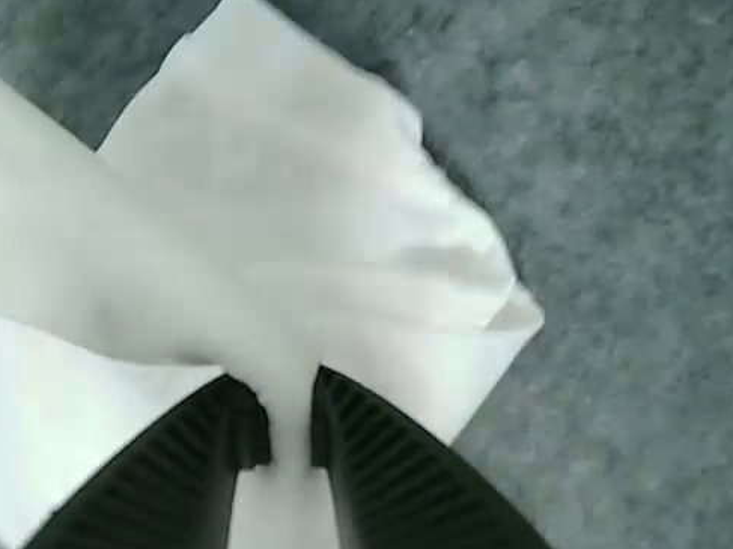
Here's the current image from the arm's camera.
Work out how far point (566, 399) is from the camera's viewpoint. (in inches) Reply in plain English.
Close to 7.1 inches.
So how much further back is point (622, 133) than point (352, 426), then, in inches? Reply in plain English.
Just about 1.7 inches.
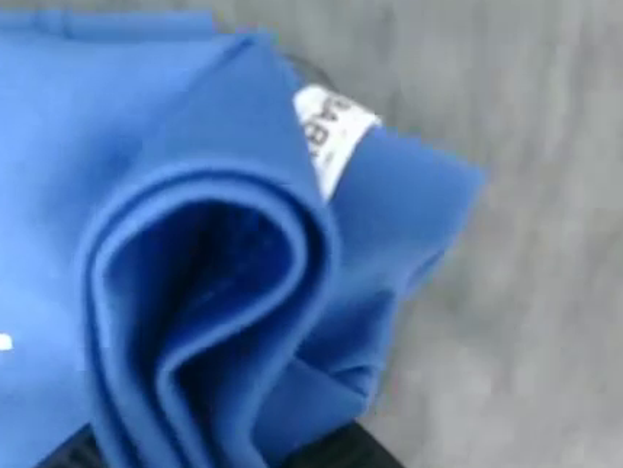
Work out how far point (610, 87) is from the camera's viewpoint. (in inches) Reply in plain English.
Close to 4.5 inches.
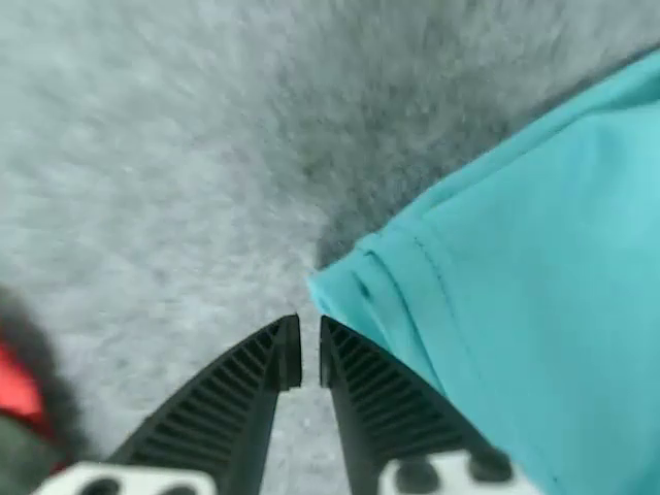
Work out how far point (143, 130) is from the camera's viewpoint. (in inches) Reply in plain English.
Close to 5.6 inches.
